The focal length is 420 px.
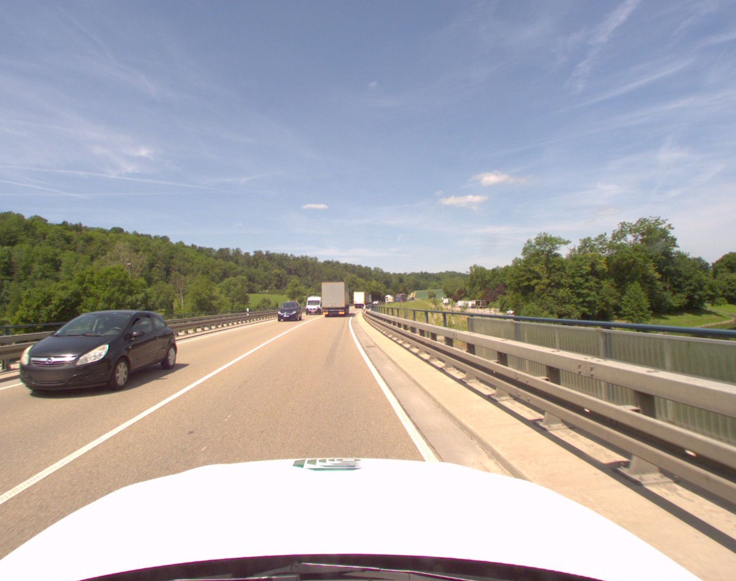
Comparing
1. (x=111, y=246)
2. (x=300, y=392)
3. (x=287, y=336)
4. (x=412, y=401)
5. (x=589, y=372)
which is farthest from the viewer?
(x=111, y=246)

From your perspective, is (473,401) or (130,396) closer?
(473,401)

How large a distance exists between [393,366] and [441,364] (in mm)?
1247

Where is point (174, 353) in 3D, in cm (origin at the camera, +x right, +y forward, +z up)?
(-495, 1014, -159)

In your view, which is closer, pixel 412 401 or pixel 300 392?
pixel 412 401

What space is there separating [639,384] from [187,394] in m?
6.15

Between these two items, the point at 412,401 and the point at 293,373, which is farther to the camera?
the point at 293,373

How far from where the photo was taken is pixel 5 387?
7007 millimetres

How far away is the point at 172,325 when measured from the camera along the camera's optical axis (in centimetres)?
1006

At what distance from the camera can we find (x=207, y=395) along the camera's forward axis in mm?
6663

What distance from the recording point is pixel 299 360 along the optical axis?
1084cm

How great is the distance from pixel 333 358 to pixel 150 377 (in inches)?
184

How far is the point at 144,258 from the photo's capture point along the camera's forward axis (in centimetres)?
7202

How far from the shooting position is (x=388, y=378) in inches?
331

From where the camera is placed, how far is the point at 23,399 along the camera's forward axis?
20.3ft

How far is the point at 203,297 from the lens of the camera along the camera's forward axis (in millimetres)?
68266

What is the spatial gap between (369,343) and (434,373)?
294 inches

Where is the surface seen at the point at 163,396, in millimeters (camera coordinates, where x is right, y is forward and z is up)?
(-3434, 6592, -1738)

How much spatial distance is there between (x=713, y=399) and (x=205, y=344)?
15.3m

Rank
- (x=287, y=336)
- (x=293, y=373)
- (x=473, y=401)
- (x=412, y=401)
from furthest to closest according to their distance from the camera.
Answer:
(x=287, y=336)
(x=293, y=373)
(x=412, y=401)
(x=473, y=401)

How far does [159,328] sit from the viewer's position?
881cm

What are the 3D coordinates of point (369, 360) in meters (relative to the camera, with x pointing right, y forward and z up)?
(-0.01, 10.86, -1.80)

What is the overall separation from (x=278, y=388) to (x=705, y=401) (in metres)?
5.81
